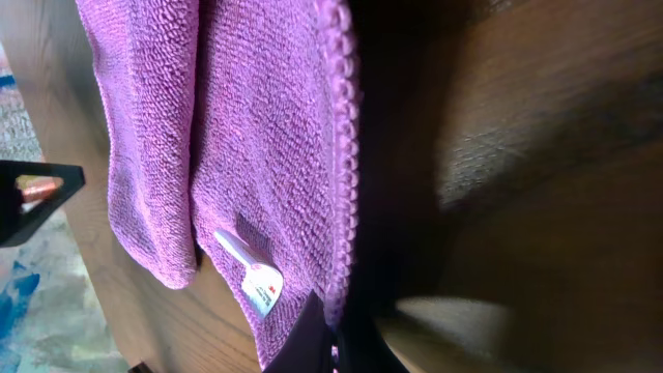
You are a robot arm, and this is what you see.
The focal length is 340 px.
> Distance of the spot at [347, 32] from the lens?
0.062 m.
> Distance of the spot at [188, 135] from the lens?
0.128 m.
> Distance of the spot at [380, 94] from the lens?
0.069 m.
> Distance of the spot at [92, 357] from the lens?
0.954 m.
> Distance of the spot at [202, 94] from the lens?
0.120 m.
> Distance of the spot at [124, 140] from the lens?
0.176 m.
